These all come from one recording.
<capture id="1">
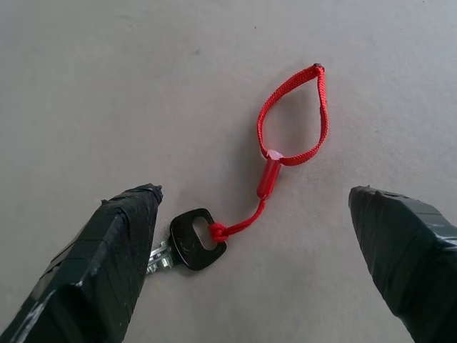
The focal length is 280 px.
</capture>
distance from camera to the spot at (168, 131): 14 cm
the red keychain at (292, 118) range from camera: 14 cm
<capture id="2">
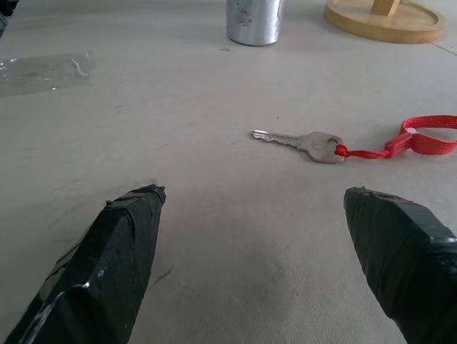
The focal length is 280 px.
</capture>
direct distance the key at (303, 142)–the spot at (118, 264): 13 cm
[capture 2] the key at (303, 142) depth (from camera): 16 cm
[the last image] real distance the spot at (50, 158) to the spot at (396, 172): 19 cm
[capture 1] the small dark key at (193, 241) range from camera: 12 cm
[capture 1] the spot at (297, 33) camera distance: 15 cm
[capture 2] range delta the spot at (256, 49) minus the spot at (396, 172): 11 cm
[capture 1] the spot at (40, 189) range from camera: 13 cm
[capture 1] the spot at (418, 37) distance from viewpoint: 15 cm
